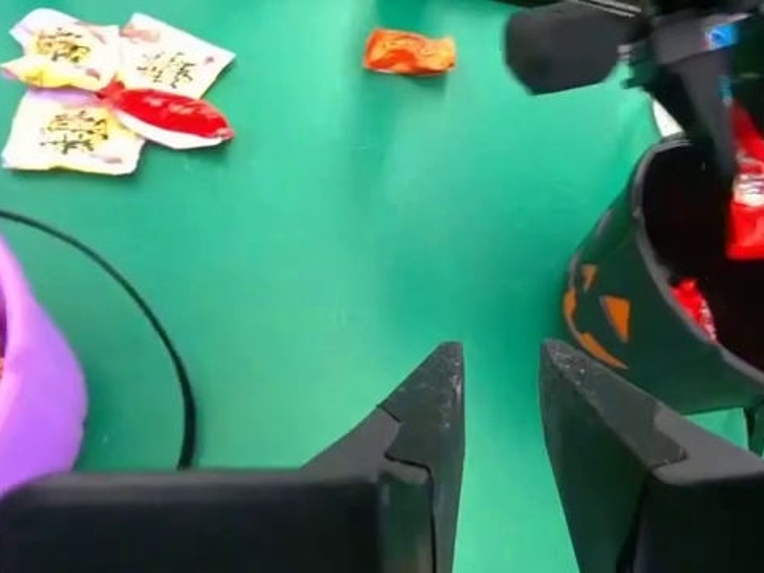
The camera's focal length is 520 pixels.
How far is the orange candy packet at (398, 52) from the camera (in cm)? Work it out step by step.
Physical span ~ 7.9 cm
Endpoints: (366, 49), (453, 58)
Span in the image = sqrt((453 - 366)**2 + (58 - 49)**2) = 87 px
Depth = focal length * physical span / span in the image = 520 * 7.9 / 87 = 47.2 cm
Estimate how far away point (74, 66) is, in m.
0.356
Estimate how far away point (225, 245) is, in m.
0.354
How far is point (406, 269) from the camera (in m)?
0.385
